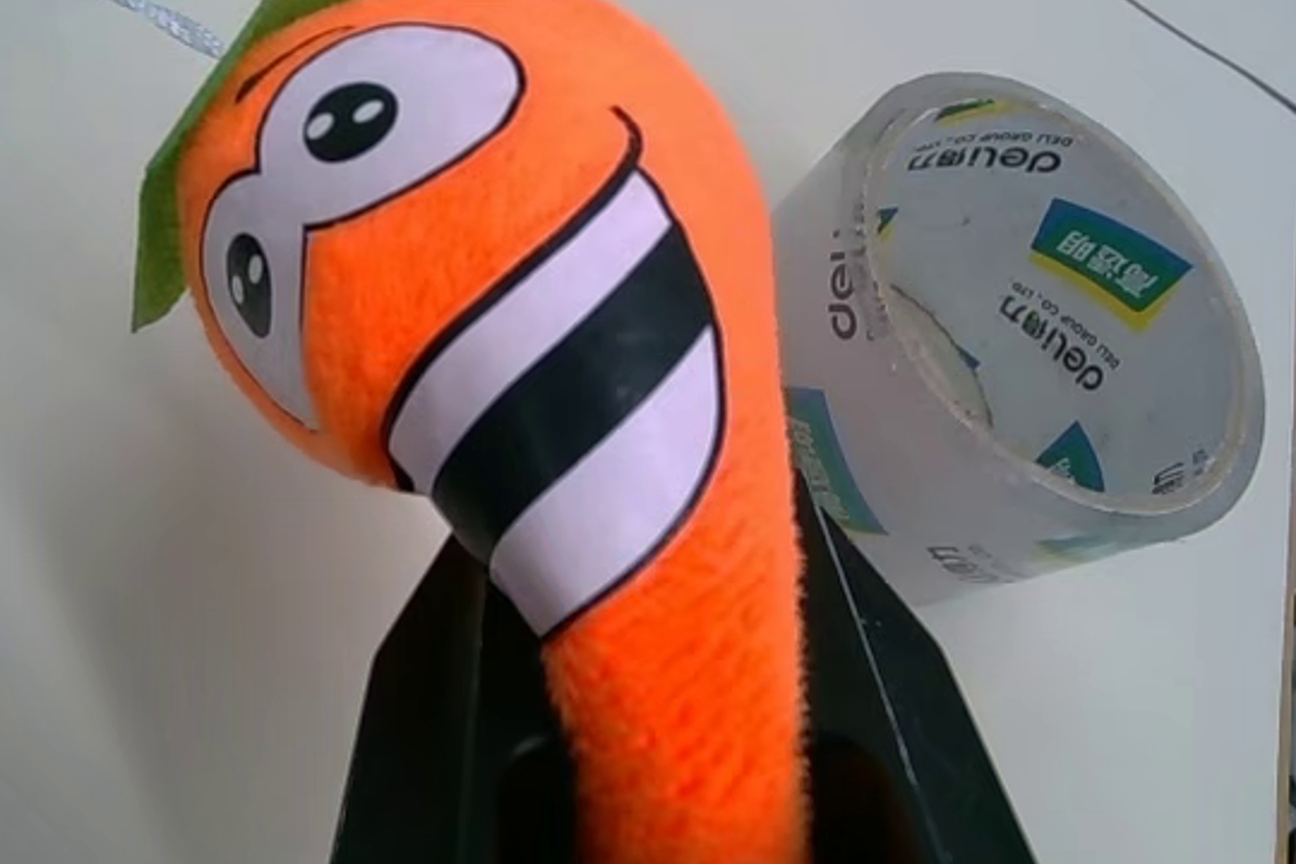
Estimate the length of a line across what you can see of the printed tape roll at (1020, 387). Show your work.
True span ≈ 8.4 cm
Edge pixels: (938, 77), (1068, 564)
Apparent span = √((1068 - 938)² + (564 - 77)²) = 504 px
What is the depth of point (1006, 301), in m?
0.190
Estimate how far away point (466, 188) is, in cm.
6.3
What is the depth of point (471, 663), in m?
0.065
